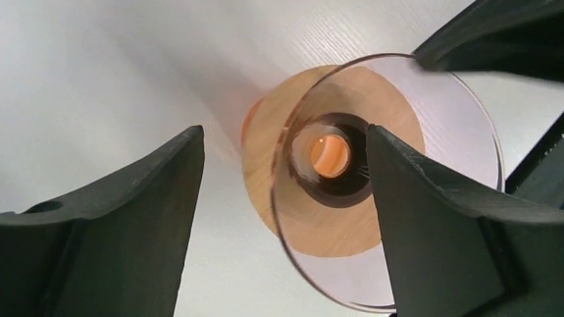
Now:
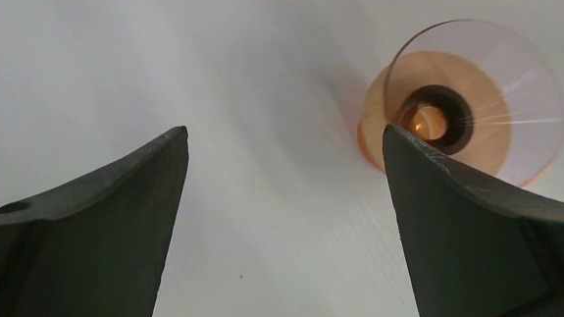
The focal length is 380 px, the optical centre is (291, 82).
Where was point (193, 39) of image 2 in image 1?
out of view
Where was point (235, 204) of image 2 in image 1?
hidden
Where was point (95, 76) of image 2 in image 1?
out of view
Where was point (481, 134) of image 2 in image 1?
hidden
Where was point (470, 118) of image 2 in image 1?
hidden
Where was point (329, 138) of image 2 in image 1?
[210, 157]
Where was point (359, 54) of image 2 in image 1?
[233, 42]
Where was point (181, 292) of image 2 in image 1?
out of view
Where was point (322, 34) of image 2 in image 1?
[180, 21]
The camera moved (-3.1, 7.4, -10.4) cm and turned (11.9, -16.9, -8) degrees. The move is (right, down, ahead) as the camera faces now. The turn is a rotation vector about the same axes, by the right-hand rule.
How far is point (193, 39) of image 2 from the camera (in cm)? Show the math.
Match in image 1: out of view, so can't triangulate
Depth ≈ 49.0 cm
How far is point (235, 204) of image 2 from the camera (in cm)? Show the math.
Match in image 1: hidden, so can't triangulate
Depth ≈ 43.4 cm
